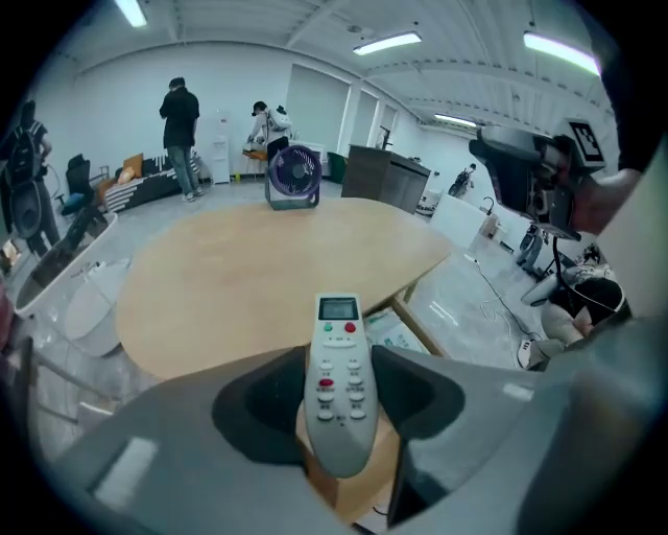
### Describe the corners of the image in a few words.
Dark, with heavy fisheye vignetting

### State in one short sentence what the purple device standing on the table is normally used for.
It is a fan, normally used to blow air and cool people or a room.

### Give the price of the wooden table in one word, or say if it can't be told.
Unknown

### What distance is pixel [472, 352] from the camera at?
0.69 m

